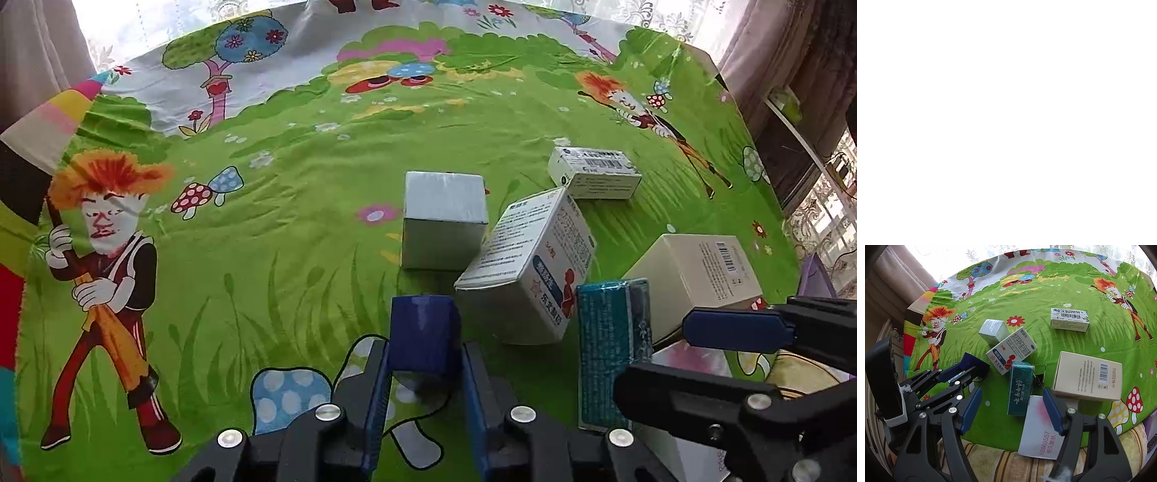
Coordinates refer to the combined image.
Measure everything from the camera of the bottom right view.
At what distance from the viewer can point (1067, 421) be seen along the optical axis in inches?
2.53

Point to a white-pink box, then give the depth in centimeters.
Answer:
[1040,429], 11.7 centimeters

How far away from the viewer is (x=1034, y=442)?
0.368ft

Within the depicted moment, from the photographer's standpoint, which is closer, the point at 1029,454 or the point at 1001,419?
the point at 1029,454

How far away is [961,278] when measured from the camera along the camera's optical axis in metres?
0.380

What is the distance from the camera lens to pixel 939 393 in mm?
107

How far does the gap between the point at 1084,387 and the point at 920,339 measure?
1.452 ft

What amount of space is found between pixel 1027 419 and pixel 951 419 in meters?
0.096

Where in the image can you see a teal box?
[1020, 389]

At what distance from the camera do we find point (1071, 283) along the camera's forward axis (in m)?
0.243

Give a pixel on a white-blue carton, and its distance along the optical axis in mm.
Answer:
(1011,353), 160 mm

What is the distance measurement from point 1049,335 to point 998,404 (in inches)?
6.10

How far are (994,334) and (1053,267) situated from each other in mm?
363

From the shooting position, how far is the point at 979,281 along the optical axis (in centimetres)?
37.1

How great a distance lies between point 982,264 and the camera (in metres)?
0.355

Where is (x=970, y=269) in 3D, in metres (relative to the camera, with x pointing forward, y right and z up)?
(0.369, -0.194, 0.405)

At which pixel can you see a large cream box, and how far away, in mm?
(1087,376), 111 mm

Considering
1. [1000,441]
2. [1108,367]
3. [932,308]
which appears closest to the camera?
[1108,367]

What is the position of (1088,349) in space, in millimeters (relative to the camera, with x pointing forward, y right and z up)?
(169, 136, 16)

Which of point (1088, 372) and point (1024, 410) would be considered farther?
point (1024, 410)

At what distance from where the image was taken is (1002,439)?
0.498ft
